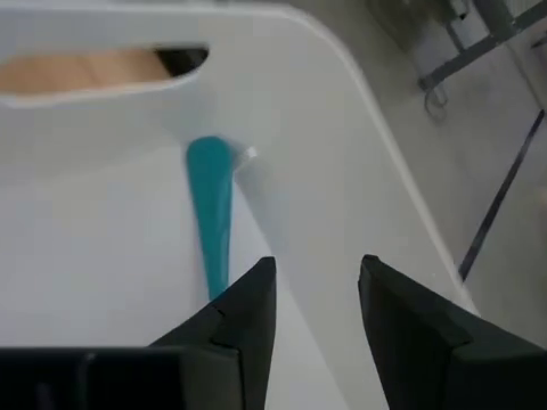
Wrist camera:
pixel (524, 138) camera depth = 310.3 cm
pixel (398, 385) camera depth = 7.8 cm
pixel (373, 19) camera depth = 209.9 cm
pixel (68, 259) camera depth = 12.9 cm
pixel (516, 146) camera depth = 293.2 cm
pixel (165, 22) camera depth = 8.9 cm
